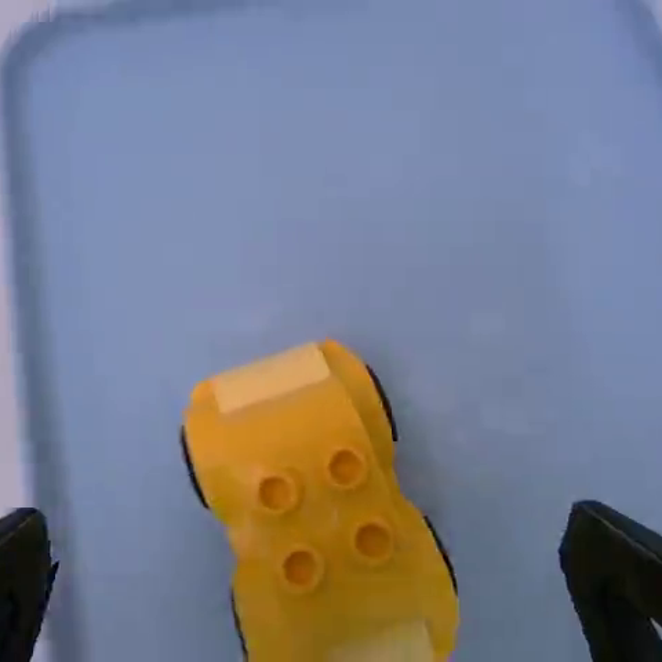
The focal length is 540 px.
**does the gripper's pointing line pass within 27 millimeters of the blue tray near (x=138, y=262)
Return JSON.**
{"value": false}

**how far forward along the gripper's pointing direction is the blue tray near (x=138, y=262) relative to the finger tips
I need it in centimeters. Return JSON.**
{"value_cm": 12}

